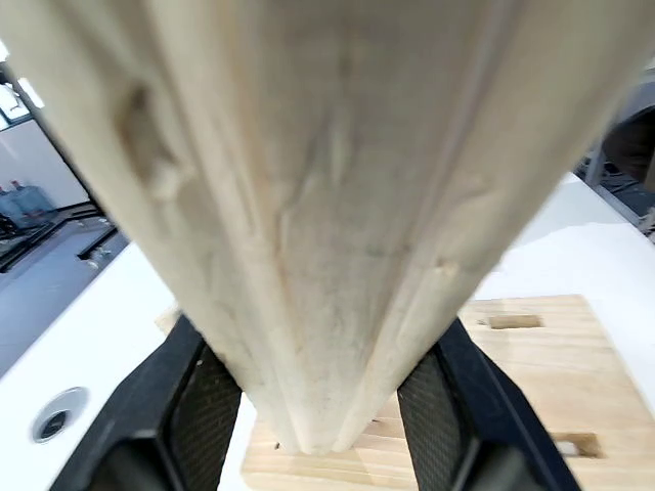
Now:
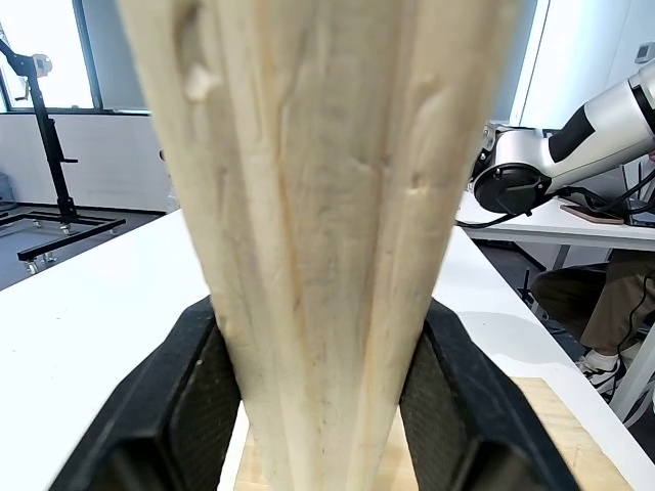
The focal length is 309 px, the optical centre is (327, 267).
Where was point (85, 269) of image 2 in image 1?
[140, 259]
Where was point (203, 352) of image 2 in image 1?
on the gripper
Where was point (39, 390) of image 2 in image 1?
hidden
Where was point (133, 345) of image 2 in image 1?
hidden
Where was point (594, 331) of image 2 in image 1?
out of view
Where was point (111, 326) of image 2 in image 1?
hidden
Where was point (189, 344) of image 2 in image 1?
on the gripper
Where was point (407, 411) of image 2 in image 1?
on the gripper
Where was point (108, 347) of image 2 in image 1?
hidden
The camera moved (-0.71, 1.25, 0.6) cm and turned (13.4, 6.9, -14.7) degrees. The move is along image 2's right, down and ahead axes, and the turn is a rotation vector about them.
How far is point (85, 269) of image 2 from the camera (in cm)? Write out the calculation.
In image 1: (140, 259)
Lens distortion: small
With the camera's turn undone = (140, 259) rotated by (-13.4, -6.9, 14.7) degrees = (84, 277)
Shift in y = 277 - 269 = 8 px, too small to triangulate
Depth: about 43.7 cm
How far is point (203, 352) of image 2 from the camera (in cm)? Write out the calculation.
In image 1: it moves with the camera, so can't triangulate
Depth: about 6.2 cm
